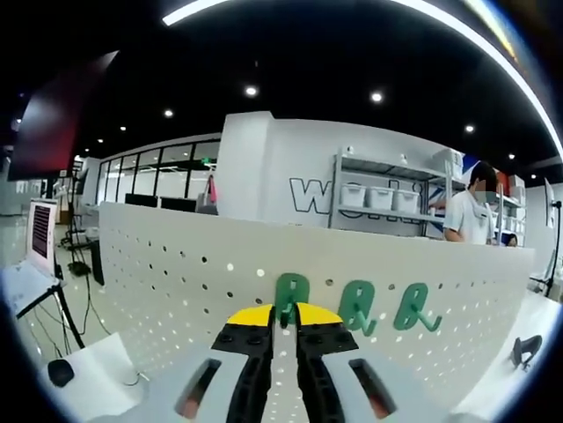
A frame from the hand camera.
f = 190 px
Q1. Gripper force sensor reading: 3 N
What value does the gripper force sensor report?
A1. 3 N.

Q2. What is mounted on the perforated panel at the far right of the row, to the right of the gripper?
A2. A green hook.

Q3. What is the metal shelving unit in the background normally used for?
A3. It is normally used for storing items such as bins and boxes.

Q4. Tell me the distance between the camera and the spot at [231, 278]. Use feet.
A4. From where the picture was taken, the spot at [231, 278] is about 0.5 feet away.

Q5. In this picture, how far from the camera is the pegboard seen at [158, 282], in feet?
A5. The pegboard seen at [158, 282] sits 0.5 feet from the camera.

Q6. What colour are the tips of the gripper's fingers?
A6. The tips of the gripper's fingers are yellow.

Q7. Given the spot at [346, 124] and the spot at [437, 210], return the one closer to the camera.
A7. When the spot at [346, 124] and the spot at [437, 210] are compared by distance to the camera, the closer is the spot at [437, 210].

